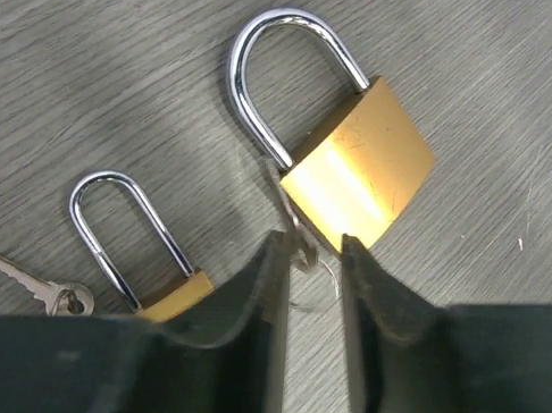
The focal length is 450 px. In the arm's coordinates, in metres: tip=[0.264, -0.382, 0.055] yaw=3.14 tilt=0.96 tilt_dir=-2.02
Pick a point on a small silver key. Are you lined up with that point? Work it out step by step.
Small silver key: pixel (289, 222)
Spot straight below the gripper: (266, 230)
Gap right in the image ~ 0.010 m
Gap up in the image ~ 0.002 m
Image right, in the arm's axes = (cos(yaw), sin(yaw)) = (cos(3.14), sin(3.14)) = (-1.000, 0.002)
Image up, in the arm's axes = (-sin(yaw), cos(yaw)) = (-0.002, -1.000)
Move = gap right * image right + gap up * image up = 0.010 * (-1.000, 0.002) + 0.002 * (-0.002, -1.000) = (-0.010, -0.002) m
Target = tip + move = (0.264, -0.382) + (-0.010, -0.002) = (0.254, -0.384) m
Length of the move = sqrt((-0.010)**2 + (-0.002)**2) = 0.010 m
Lined up (within 0.02 m)? 0.010 < 0.02, so yes
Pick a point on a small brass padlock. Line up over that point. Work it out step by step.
Small brass padlock: pixel (135, 246)
Spot straight below the gripper: (266, 230)
Gap right in the image ~ -0.050 m
Gap up in the image ~ -0.002 m
Image right, in the arm's axes = (cos(yaw), sin(yaw)) = (cos(3.14), sin(3.14)) = (-1.000, 0.002)
Image up, in the arm's axes = (-sin(yaw), cos(yaw)) = (-0.002, -1.000)
Move = gap right * image right + gap up * image up = -0.050 * (-1.000, 0.002) + (-0.002) * (-0.002, -1.000) = (0.050, 0.002) m
Target = tip + move = (0.264, -0.382) + (0.050, 0.002) = (0.314, -0.380) m
Length of the move = sqrt(0.050**2 + 0.002**2) = 0.050 m
Lined up before moving (within 0.02 m)? 0.050 >= 0.02, so no
